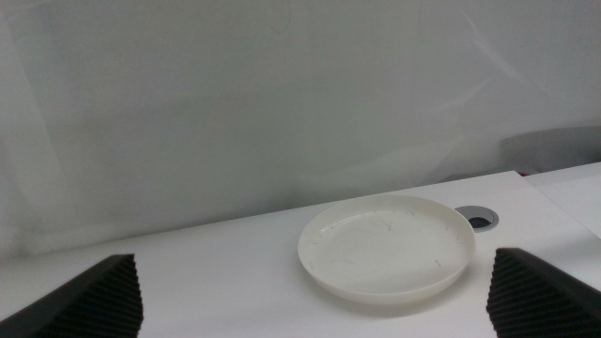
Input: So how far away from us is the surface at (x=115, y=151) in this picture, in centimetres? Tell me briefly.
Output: Looking through the camera, the surface at (x=115, y=151) is about 54.6 cm away.
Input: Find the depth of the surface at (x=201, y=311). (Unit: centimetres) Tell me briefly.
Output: The distance between the lens and the surface at (x=201, y=311) is 42.1 cm.
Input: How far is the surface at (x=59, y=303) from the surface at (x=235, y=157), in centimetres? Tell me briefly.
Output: The surface at (x=59, y=303) and the surface at (x=235, y=157) sit about 48.4 cm from each other.
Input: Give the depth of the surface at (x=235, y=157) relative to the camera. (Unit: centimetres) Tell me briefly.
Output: The surface at (x=235, y=157) appears at a camera distance of 57.0 cm.
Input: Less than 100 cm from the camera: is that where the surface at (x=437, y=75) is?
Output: yes
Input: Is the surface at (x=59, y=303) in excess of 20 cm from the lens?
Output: no
